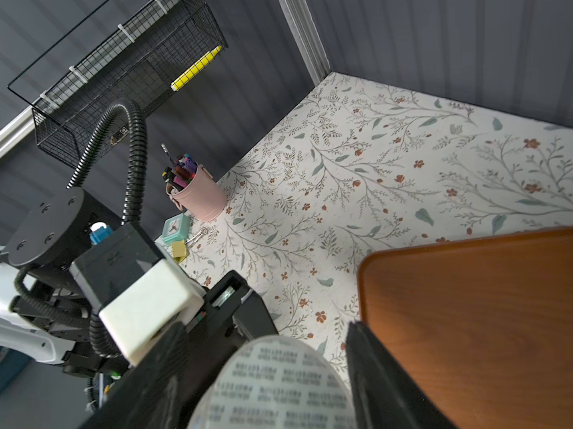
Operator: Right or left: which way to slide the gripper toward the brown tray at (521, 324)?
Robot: Right
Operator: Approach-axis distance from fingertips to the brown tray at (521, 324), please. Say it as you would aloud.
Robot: Thirteen centimetres
